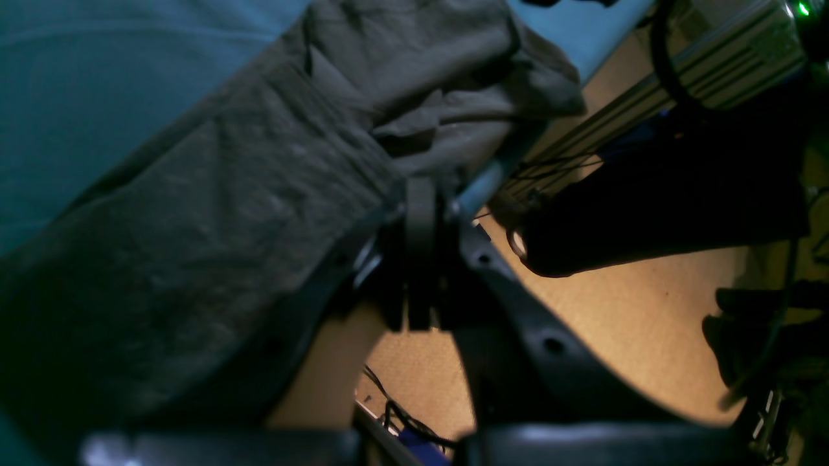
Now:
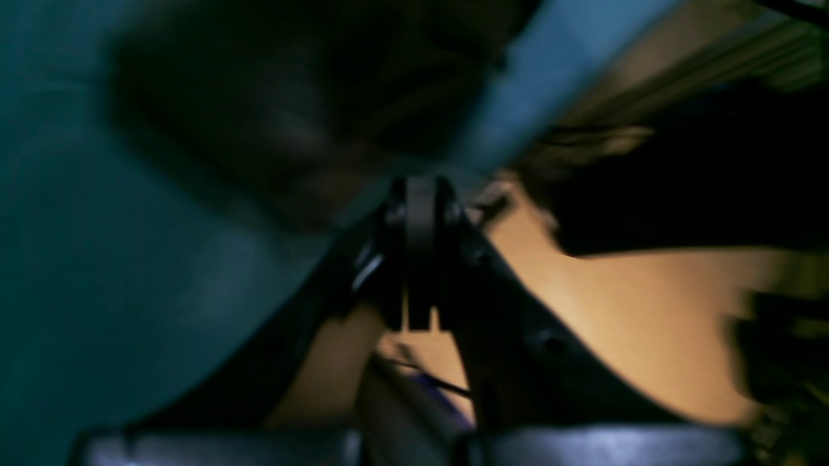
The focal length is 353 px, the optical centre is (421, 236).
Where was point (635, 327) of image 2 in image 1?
[620, 342]
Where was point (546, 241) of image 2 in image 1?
[524, 265]
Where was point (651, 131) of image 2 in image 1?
[606, 156]
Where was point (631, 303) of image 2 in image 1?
[613, 318]
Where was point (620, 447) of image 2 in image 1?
on the gripper
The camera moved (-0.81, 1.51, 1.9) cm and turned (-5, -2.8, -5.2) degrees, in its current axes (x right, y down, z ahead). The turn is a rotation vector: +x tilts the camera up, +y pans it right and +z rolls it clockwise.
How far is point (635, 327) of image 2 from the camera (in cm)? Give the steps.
Same point in image 1: (620, 342)
Lens distortion: small
With the camera's turn undone = (620, 342) rotated by (5, 2.8, 5.2) degrees = (629, 330)
Disparity in x = 629 - 635 = -6 px, too small to triangulate
Estimated depth ≈ 118.7 cm
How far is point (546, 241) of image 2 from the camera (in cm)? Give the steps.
Same point in image 1: (524, 265)
Lens distortion: small
With the camera's turn undone = (524, 265) rotated by (5, 2.8, 5.2) degrees = (541, 244)
Disparity in x = 541 - 546 = -5 px, too small to triangulate
Estimated depth ≈ 113.1 cm
